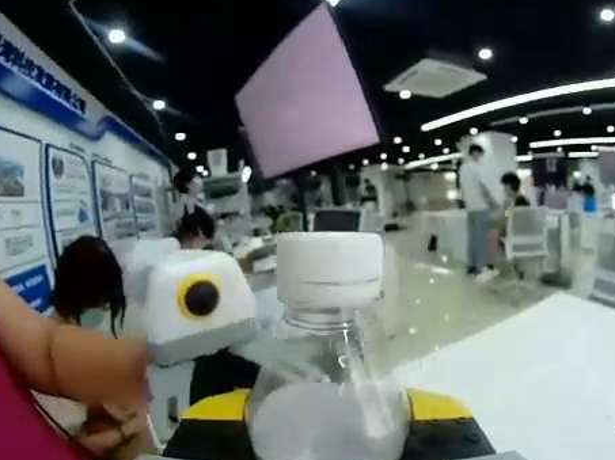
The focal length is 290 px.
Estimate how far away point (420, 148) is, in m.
5.126
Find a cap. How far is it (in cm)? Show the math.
Pixel: (327, 267)
Edges: (277, 270), (382, 270)
Span in the image = 382 - 277 = 105 px
Physical span ≈ 2.9 cm
Distance = focal length × physical span / span in the image = 290 × 2.9 / 105 = 8.0 cm
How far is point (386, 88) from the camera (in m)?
2.900
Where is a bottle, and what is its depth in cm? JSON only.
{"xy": [327, 413], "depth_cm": 7.5}
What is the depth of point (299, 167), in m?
0.774
